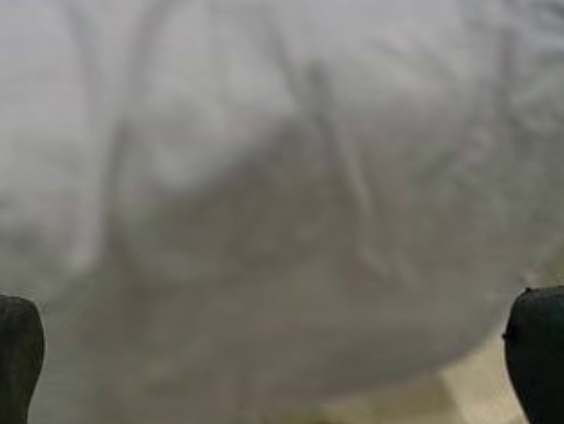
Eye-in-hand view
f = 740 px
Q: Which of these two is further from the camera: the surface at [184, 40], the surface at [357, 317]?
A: It's the surface at [357, 317].
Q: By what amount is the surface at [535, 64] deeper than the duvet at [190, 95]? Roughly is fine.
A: Roughly 6 cm.
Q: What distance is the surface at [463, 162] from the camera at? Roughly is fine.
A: Estimated at 29 cm.
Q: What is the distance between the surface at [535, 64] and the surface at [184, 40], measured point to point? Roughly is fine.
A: ~15 cm
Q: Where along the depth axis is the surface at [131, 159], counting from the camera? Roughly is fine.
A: Estimated at 24 cm.
